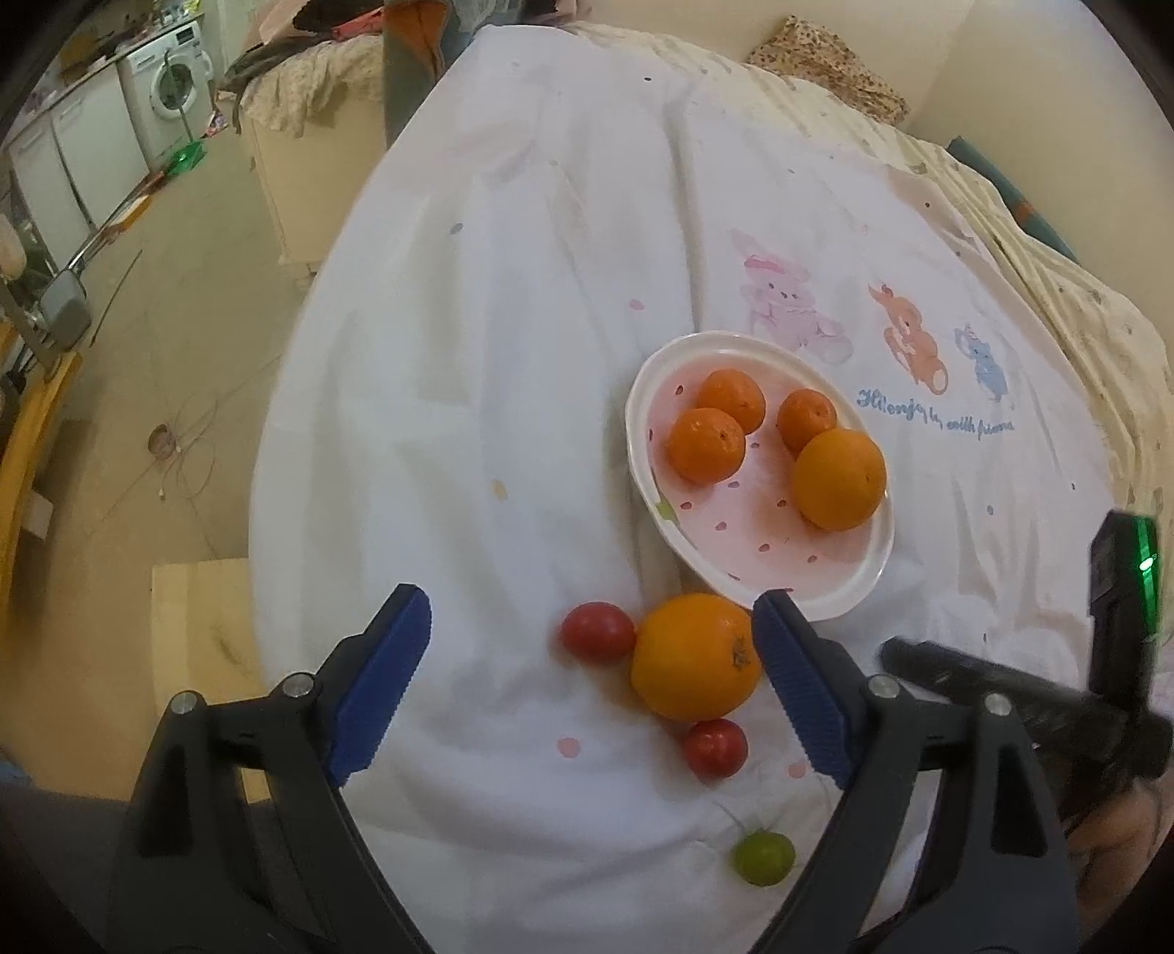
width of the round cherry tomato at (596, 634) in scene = 3.4 centimeters
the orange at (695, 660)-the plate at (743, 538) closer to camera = the orange
